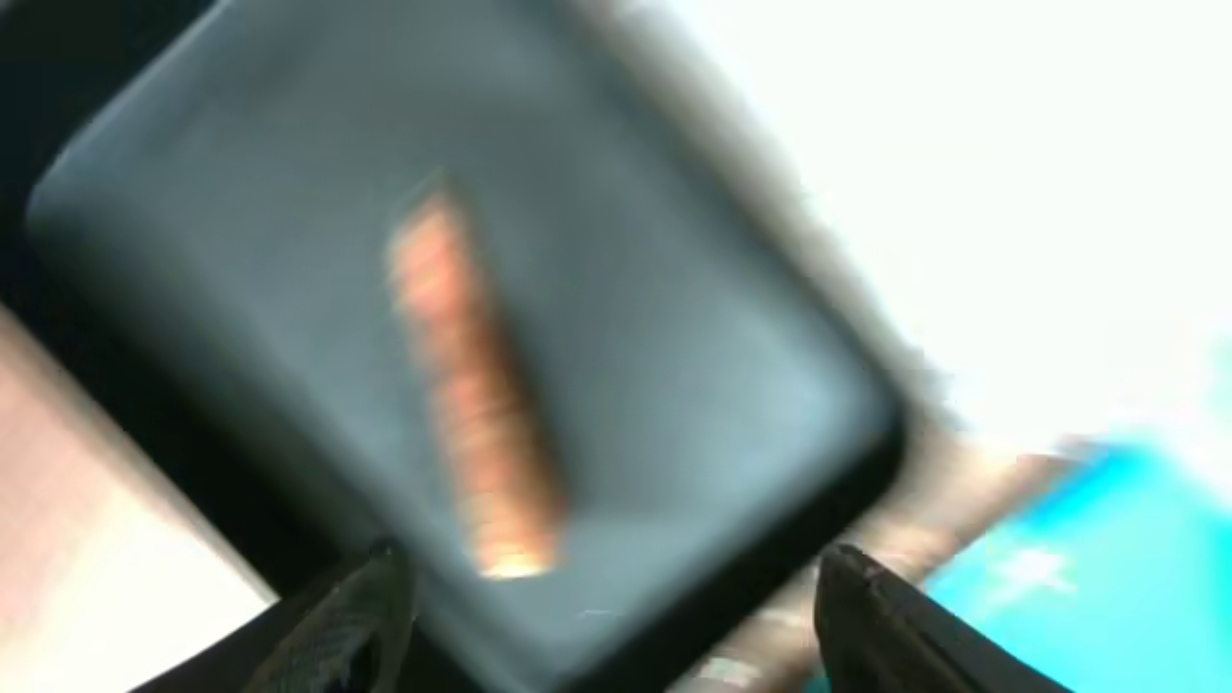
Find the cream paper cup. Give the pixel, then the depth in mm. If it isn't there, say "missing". missing
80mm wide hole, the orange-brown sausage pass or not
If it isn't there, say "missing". Yes
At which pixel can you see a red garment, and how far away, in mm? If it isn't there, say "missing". missing
